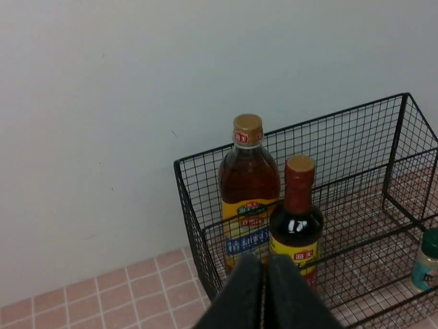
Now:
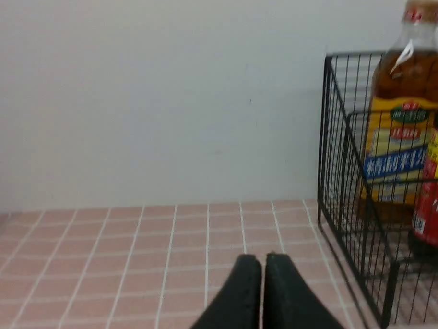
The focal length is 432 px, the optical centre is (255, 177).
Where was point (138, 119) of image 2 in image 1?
[1, 237]
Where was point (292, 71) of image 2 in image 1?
[144, 161]
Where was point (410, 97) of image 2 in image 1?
[250, 199]
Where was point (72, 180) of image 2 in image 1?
out of view
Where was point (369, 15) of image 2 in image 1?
[203, 104]
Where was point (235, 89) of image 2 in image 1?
[93, 188]
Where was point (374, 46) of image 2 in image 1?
[214, 125]
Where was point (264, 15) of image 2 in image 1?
[103, 126]
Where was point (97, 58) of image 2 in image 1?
out of view
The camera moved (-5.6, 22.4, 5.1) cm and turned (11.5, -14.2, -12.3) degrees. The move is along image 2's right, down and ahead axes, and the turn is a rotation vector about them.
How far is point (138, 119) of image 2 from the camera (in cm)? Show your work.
Same point in image 1: (1, 237)
Lens distortion: small
Without the rotation = (1, 237) rotated by (-11.5, 14.2, 12.3) degrees = (108, 275)
Parallax in y = 275 - 119 = 156 px
Pixels from centre = 275 - 177 = 98 px
Depth = (focal length * move down - pixels from centre * move ahead) / parallax = (432 * 22.4 - 98 * 5.1) / 156 = (9676.8 - 499.8) / 156 = 9177 / 156 = 58.8 cm
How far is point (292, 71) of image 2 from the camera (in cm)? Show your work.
Same point in image 1: (144, 161)
Lens distortion: small
Without the rotation = (144, 161) rotated by (-11.5, 14.2, 12.3) degrees = (249, 236)
Parallax in y = 236 - 71 = 165 px
Pixels from centre = 236 - 177 = 59 px
Depth = (focal length * move down - pixels from centre * move ahead) / parallax = (432 * 22.4 - 59 * 5.1) / 165 = (9676.8 - 300.9) / 165 = 9375.9 / 165 = 56.8 cm
